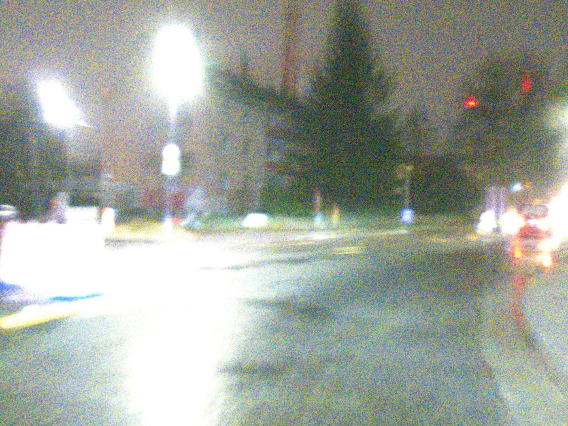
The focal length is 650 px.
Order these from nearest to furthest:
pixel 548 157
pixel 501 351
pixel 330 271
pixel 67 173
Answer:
1. pixel 501 351
2. pixel 330 271
3. pixel 67 173
4. pixel 548 157

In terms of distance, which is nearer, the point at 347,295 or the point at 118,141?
the point at 347,295

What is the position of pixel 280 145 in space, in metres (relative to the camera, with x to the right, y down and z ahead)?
(-0.31, -5.65, 57.39)

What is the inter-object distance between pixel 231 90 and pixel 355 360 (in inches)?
1706

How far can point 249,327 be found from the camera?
7824mm

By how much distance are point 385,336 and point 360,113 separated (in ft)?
146

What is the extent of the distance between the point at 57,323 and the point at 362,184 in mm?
43869

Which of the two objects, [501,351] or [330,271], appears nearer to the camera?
[501,351]

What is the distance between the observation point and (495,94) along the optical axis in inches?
2410

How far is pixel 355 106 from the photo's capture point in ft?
175

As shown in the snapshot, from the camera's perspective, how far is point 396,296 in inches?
421

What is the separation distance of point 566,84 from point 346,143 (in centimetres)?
1929

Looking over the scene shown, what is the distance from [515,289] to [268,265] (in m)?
5.75

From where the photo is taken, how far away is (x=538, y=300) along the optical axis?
37.4 ft

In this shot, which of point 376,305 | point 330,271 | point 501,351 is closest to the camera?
point 501,351

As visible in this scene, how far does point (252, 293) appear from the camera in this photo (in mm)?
10995

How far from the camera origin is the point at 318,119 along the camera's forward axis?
5358 centimetres

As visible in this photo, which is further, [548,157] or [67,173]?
[548,157]

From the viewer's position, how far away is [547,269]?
55.1 ft

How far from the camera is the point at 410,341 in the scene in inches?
283

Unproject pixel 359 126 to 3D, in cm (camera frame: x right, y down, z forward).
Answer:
(600, -659, 5180)

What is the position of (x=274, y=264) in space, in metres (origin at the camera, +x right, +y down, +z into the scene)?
(-0.22, 1.21, 16.03)

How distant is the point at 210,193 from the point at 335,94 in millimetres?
13294
